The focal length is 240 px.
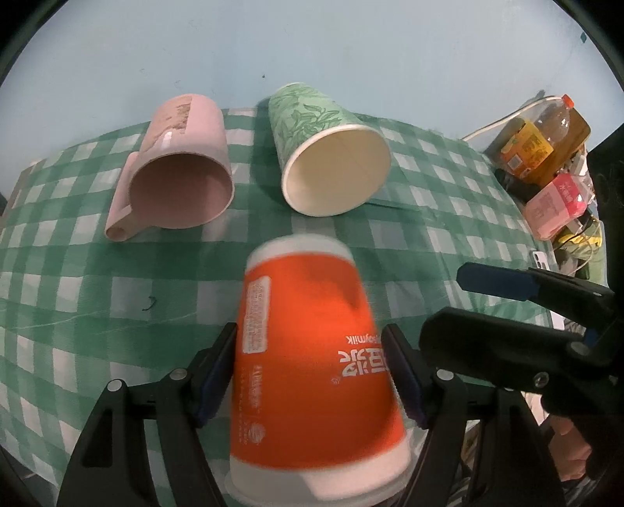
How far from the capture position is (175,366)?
12.4 cm

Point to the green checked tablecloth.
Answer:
[78,273]

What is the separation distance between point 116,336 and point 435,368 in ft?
0.603

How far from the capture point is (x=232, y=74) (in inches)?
7.80

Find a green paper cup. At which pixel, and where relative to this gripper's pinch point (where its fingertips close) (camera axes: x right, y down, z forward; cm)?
(327, 156), offset (1.6, -13.2, 7.3)

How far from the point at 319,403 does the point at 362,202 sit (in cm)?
16.8

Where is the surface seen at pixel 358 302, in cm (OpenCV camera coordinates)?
(2.0, 1.6, 9.6)

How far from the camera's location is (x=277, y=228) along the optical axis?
0.601 feet

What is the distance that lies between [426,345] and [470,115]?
450 millimetres

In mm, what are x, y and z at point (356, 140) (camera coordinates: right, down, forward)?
(35, -94, 166)

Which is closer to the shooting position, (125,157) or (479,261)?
(125,157)

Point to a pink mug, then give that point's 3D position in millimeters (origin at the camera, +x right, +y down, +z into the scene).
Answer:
(179,164), at (-106, -80, 162)

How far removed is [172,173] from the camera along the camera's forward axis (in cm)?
15.7

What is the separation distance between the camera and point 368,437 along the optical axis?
0.061m

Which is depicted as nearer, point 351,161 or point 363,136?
point 363,136

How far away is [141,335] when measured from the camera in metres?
0.125

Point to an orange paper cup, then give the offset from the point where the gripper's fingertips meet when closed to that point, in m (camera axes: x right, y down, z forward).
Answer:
[312, 350], offset (0.001, -0.005, -0.054)

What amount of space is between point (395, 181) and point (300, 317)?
0.218 metres

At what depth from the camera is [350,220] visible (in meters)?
0.204

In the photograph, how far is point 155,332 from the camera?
0.421 ft

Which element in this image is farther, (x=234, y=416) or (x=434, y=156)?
(x=434, y=156)
